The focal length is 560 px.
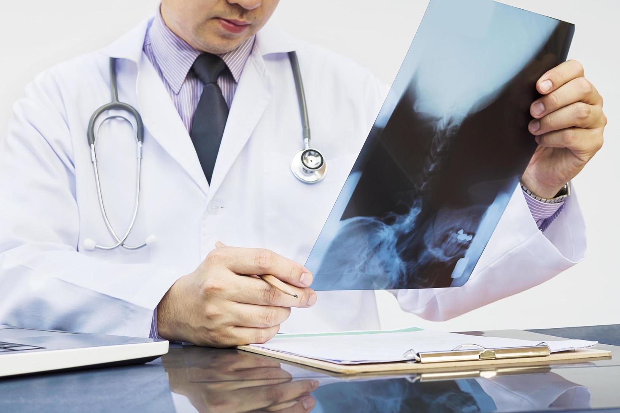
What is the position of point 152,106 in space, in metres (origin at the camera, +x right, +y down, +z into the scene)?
(-0.30, -0.19, 1.05)

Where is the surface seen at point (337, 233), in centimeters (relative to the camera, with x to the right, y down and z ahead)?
(3, 3, 63)

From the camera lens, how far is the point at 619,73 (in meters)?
2.03

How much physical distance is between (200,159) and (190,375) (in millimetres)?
627

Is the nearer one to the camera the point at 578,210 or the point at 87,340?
the point at 87,340

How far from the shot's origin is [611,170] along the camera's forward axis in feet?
6.54

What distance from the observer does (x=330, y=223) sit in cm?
62

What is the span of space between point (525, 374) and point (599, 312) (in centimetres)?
174

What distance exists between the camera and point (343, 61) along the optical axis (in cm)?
127

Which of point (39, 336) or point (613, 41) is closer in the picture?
point (39, 336)

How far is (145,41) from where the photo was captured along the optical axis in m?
1.18

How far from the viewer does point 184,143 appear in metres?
1.00

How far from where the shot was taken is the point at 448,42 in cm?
64

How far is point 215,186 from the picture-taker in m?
0.97

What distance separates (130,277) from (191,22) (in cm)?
51

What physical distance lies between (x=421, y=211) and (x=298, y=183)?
0.42 meters

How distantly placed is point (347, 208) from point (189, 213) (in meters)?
0.46

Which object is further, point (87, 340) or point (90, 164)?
point (90, 164)

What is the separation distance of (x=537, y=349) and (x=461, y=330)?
1.42 m

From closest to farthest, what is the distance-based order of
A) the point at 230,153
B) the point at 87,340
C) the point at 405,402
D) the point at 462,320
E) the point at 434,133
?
the point at 405,402 < the point at 87,340 < the point at 434,133 < the point at 230,153 < the point at 462,320

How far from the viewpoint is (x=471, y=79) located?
2.18 ft

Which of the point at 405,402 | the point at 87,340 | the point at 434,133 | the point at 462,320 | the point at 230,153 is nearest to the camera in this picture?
the point at 405,402

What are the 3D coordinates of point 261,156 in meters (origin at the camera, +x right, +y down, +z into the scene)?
(-0.09, -0.10, 1.07)
